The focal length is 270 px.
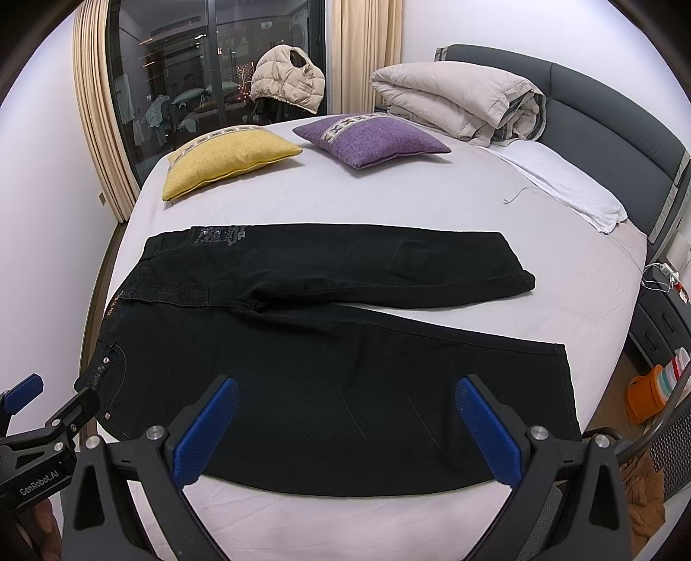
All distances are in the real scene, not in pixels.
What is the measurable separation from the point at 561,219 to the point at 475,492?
0.779 metres

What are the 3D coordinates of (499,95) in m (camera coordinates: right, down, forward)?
(0.868, -1.124, 0.945)

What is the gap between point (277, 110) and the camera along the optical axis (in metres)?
1.744

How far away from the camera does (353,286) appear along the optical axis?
0.359 meters

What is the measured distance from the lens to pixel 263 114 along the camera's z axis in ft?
5.968

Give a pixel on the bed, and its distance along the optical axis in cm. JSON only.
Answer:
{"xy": [475, 194], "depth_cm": 58.8}

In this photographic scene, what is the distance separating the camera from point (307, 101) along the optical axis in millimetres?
1655

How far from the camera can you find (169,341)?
0.972 ft

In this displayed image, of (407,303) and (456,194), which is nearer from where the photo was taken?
(407,303)

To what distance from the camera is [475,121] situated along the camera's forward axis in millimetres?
1065

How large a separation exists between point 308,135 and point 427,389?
86.5 centimetres

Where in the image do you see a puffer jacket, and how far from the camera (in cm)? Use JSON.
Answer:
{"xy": [290, 80], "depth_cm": 151.5}

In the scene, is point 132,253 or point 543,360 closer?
point 543,360

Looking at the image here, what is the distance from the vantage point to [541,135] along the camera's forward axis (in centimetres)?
105.6

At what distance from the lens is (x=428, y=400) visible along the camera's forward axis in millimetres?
269

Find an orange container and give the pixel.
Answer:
(646,399)

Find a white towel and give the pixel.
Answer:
(566, 181)

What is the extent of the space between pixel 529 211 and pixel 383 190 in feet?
1.371

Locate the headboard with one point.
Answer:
[605, 108]

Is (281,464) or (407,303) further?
(407,303)

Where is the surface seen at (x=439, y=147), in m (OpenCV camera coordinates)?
(0.325, -0.512, 0.754)

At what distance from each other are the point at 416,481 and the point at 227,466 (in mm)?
193
